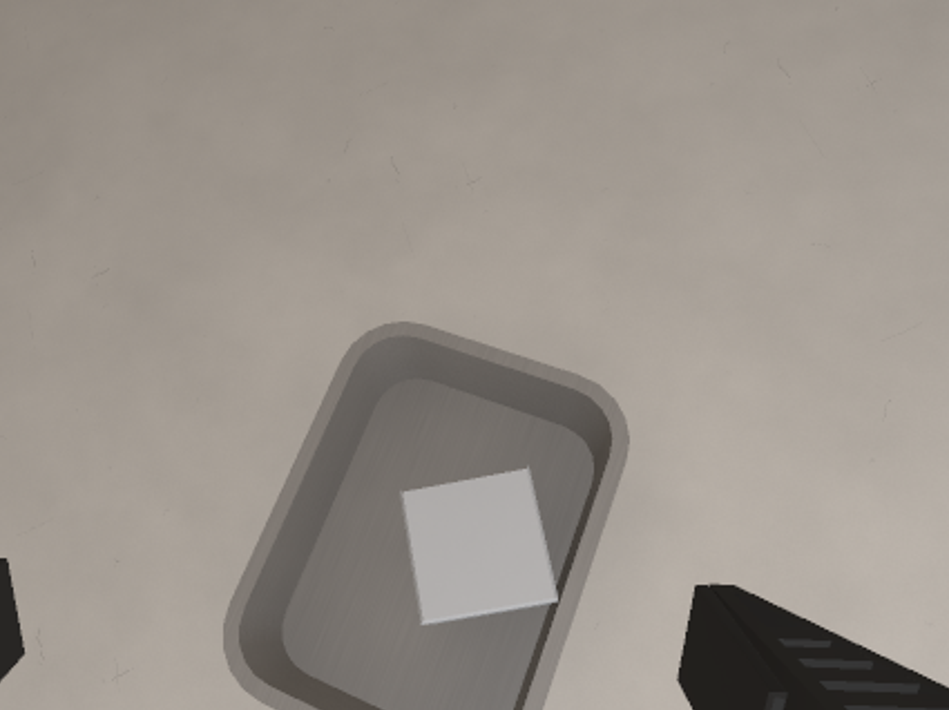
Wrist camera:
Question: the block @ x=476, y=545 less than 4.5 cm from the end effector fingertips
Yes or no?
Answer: no

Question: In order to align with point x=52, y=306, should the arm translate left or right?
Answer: left

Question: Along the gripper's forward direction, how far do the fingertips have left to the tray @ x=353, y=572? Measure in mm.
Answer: ~108 mm

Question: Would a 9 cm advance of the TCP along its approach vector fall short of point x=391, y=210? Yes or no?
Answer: yes

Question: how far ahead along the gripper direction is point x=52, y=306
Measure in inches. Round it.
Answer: ~7 in

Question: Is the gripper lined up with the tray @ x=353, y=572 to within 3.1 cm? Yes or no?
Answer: no

